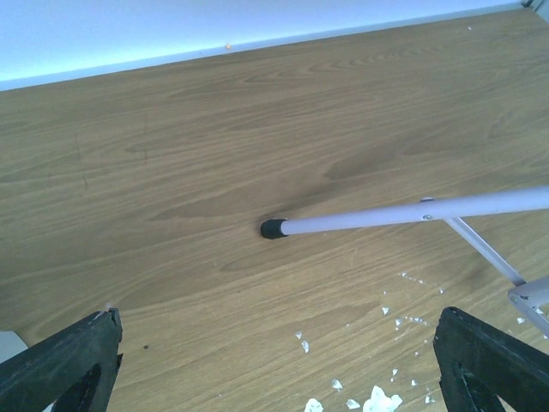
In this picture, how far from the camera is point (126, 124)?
Approx. 38.2 cm.
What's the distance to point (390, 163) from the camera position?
Approx. 40.3 cm.
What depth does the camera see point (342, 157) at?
Approx. 39.8 cm.
